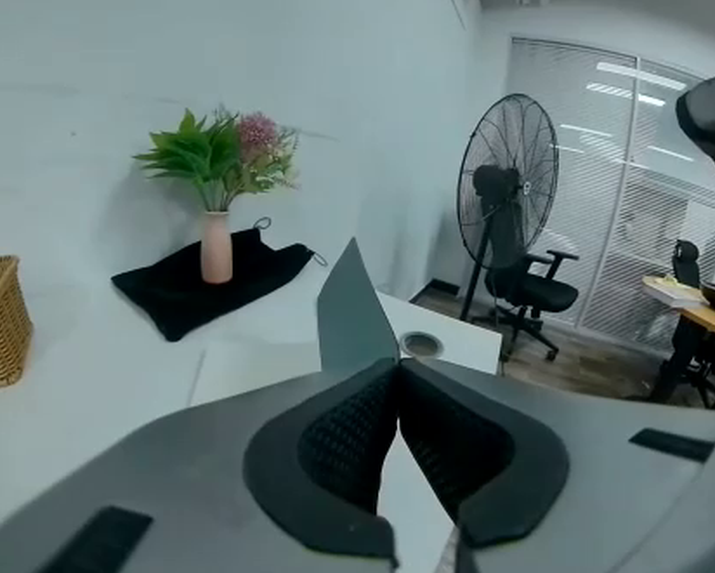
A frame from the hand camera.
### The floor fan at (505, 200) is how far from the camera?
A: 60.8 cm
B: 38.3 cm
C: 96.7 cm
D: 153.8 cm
C

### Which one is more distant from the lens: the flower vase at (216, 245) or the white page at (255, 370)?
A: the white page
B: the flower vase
B

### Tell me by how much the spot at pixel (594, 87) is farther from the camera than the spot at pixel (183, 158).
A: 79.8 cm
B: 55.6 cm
A

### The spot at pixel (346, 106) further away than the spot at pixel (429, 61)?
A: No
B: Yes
A

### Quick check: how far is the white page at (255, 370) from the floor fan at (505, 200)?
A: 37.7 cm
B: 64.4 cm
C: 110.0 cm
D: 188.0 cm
C

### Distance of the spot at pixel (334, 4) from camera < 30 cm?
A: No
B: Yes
A

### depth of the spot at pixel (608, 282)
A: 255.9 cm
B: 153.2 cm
B

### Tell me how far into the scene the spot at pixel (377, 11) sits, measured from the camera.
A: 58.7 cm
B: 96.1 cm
A

